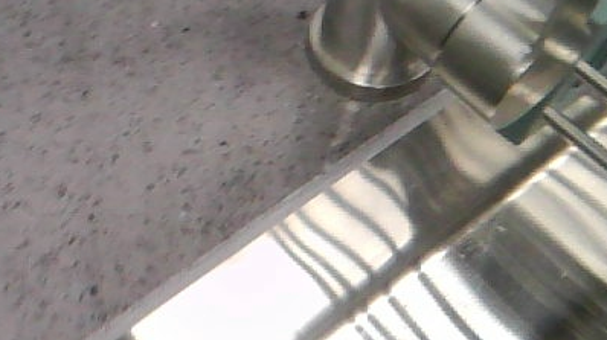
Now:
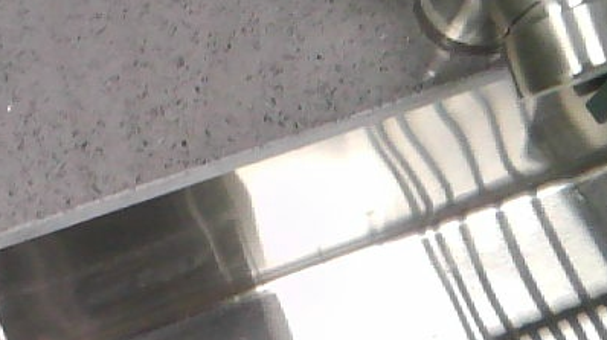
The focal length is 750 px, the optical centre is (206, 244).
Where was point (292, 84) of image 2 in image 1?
[202, 182]
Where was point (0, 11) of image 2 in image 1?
out of view
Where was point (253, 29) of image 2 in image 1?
[139, 132]
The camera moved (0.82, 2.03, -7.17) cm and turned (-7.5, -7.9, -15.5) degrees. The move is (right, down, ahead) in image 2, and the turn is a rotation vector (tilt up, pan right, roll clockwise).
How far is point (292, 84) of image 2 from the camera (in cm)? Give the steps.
Match in image 1: (202, 182)
Lens distortion: small
Corrected for the turn = (202, 182) rotated by (7.5, 7.9, 15.5) degrees = (337, 97)
Parallax in x = 337 - 292 = 45 px
Pixels from centre = 337 - 206 = 131 px
Depth = (focal length * move right - pixels from centre * move ahead) / parallax = (750 * 0.82 - 131 * (-7.17)) / 45 = (615 - (-939.27)) / 45 = 1554.27 / 45 = 34.5 cm
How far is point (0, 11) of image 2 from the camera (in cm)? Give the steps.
Match in image 1: out of view, so can't triangulate
Depth by eye: about 34.2 cm
